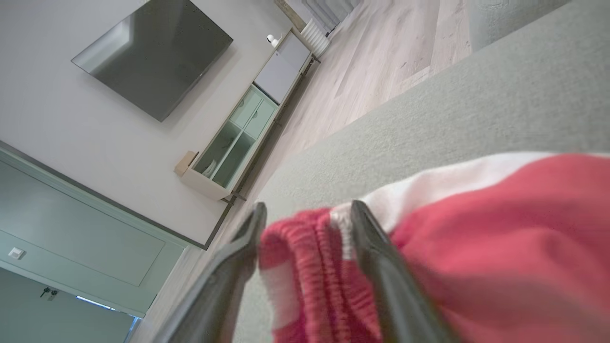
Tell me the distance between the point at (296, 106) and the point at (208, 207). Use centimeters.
Roughly 133.5 cm in a straight line.
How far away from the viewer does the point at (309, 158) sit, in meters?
Somewhere near 0.379 m.
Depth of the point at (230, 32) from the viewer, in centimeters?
I'd estimate 248.3 cm.
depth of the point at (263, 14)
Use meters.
The depth is 2.791 m.
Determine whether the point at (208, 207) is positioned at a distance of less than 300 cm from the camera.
Yep.
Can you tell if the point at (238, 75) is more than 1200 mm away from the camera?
Yep.
